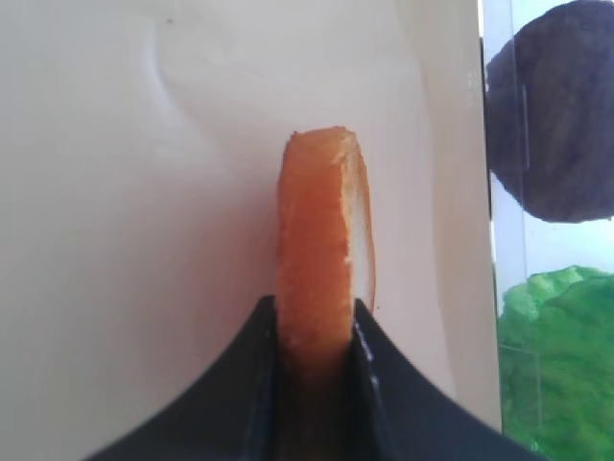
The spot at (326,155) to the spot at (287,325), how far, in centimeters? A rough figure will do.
3 centimeters
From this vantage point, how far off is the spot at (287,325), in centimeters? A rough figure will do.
9 centimeters
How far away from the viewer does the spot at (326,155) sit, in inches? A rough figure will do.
4 inches
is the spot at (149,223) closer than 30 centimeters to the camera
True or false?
True
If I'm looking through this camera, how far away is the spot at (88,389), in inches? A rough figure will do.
5 inches
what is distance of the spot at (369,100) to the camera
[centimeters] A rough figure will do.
18 centimeters
